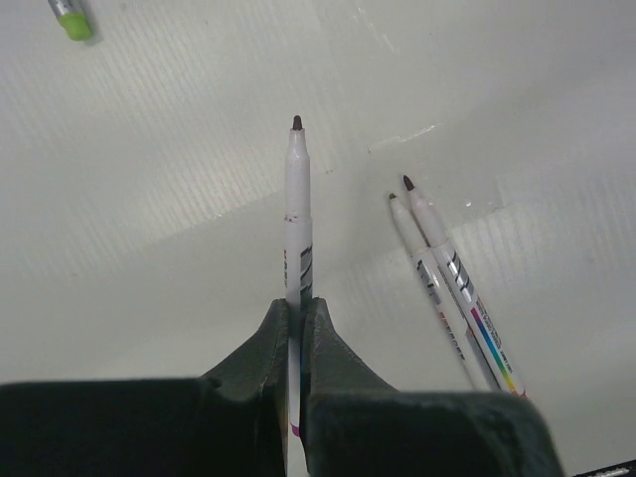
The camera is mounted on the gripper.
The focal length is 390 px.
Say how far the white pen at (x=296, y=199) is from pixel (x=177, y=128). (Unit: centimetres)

Approximately 8.7 cm

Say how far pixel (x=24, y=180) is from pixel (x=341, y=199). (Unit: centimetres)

Approximately 15.5 cm

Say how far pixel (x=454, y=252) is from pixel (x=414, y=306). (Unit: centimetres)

Approximately 3.4 cm

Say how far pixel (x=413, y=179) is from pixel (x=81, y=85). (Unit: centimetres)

Approximately 15.8 cm

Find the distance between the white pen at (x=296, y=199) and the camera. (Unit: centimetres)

Approximately 12.7 cm

